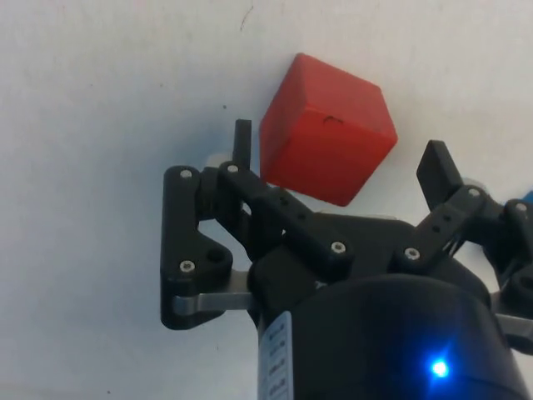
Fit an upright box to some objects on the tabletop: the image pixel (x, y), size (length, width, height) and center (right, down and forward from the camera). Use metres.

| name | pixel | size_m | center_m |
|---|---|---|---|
| red cube | [326, 128] | [0.049, 0.048, 0.052] | [0.028, -0.038, 0.260] |

